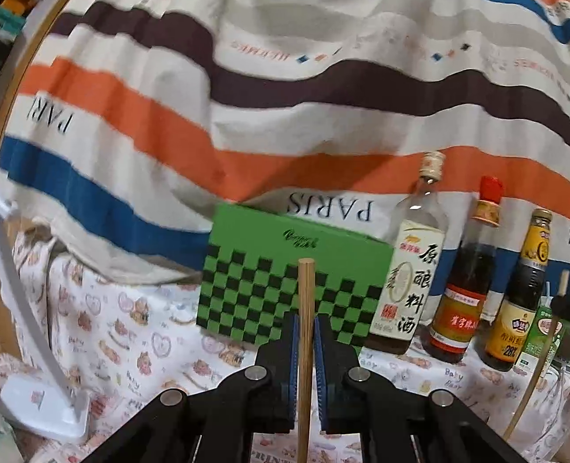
(1) Estimate the distance from the camera to the spot at (134, 144). Answer in a sentence.
Solution: The spot at (134, 144) sits 29.0 cm from the camera.
(2) The spot at (483, 167) is how far from the spot at (303, 36)? Answer in a sentence.
Solution: From the spot at (303, 36) to the spot at (483, 167) it is 33.0 cm.
(3) Estimate, in the real 3D scene, the distance from the spot at (358, 24) to the spot at (115, 207). Reply in plain English.
Solution: Straight-line distance, the spot at (358, 24) to the spot at (115, 207): 42.0 cm.
(4) Estimate, in the real 3D scene, the distance from the spot at (244, 449) to the spot at (483, 168). Answer in a sentence.
Solution: Taking depth into account, the spot at (244, 449) and the spot at (483, 168) are 41.8 cm apart.
(5) Find the distance between the spot at (303, 36) and the camera. Answer in a sentence.
Solution: The depth of the spot at (303, 36) is 33.5 cm.
(6) Compute the depth of the spot at (358, 24) in camera coordinates. Answer in a sentence.
Solution: The depth of the spot at (358, 24) is 29.9 cm.
(7) Find the depth of the spot at (483, 167). Answer in a sentence.
Solution: Seen from the camera, the spot at (483, 167) lies at a depth of 30.9 cm.
(8) Is the spot at (244, 449) further back in the scene than the spot at (115, 207)? Yes or no?
Solution: no
